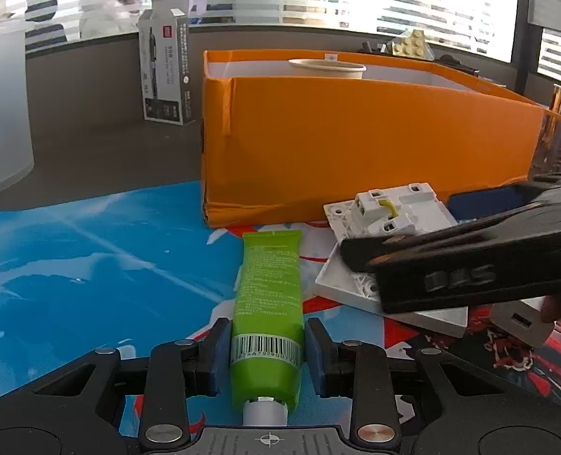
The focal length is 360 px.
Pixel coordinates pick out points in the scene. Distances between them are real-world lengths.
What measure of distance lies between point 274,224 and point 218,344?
147 millimetres

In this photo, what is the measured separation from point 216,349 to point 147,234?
6.03 inches

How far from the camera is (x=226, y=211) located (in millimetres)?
239

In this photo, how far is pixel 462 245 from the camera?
10.7 cm

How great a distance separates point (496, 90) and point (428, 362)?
0.336 m

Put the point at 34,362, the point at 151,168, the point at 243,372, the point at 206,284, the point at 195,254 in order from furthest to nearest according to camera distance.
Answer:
the point at 151,168 → the point at 195,254 → the point at 206,284 → the point at 34,362 → the point at 243,372

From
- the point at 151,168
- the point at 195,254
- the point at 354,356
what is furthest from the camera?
the point at 151,168

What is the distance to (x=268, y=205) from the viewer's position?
0.791 ft

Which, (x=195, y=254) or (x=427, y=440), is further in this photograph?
(x=195, y=254)

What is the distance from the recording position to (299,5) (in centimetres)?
46.4

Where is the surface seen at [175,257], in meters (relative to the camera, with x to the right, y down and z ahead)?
(-0.065, 0.018, 0.218)

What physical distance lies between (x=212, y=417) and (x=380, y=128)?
19.4cm

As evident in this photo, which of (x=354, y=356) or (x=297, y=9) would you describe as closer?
(x=354, y=356)

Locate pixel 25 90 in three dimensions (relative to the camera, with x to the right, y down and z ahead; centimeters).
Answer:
(-28.2, -15.6, 30.9)

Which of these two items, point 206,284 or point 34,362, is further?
point 206,284

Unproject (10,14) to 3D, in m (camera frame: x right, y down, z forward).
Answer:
(-0.386, -0.315, 0.344)

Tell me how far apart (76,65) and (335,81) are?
408 millimetres

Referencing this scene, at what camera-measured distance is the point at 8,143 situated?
0.289 meters

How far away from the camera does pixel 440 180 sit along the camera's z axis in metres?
0.254

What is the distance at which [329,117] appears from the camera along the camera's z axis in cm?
21.5

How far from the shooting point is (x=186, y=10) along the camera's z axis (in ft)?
1.255

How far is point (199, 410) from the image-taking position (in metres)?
0.132

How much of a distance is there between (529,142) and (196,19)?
440 mm
